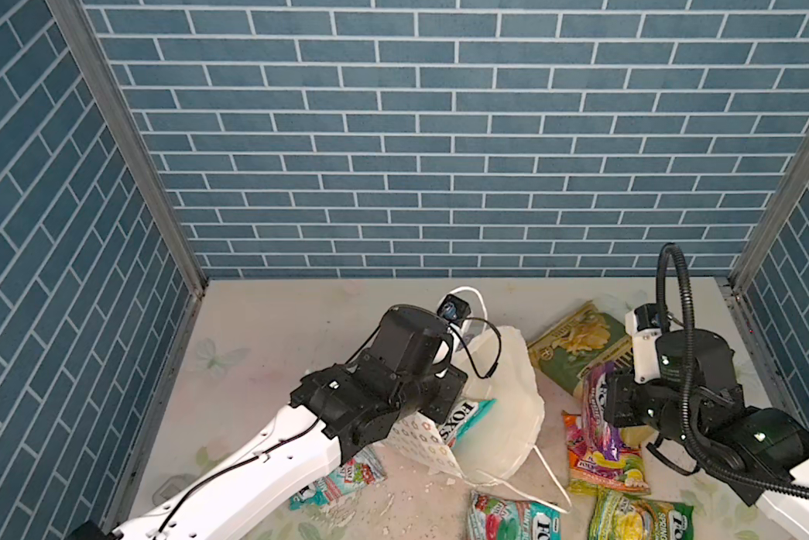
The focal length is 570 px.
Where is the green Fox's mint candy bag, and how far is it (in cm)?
(365, 470), 92.7 cm
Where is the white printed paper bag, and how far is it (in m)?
(499, 451), 0.881 m
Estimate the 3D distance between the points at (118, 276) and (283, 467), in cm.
69.3
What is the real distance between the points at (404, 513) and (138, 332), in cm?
58.9
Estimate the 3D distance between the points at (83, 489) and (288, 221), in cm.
59.4
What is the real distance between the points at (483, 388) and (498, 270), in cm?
35.2
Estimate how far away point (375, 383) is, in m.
0.575
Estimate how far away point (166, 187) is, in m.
1.086
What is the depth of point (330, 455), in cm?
51.1
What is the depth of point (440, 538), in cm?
88.8
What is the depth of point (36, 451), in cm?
78.0
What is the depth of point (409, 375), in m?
0.584
